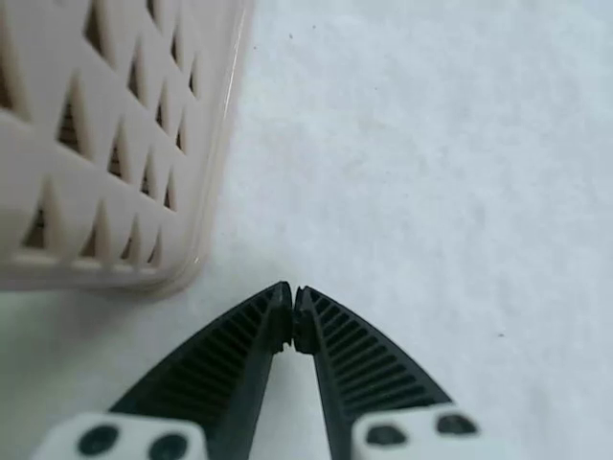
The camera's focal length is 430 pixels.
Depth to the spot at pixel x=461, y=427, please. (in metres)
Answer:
0.075 meters.
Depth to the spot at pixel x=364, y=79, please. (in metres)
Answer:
0.146 meters.
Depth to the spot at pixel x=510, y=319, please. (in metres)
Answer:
0.138 meters.
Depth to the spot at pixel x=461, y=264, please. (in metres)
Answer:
0.139 meters.
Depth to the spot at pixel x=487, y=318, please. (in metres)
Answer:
0.138 meters.
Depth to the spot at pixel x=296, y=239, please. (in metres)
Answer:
0.140 meters.
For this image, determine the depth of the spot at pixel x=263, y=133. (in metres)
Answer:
0.143 meters.
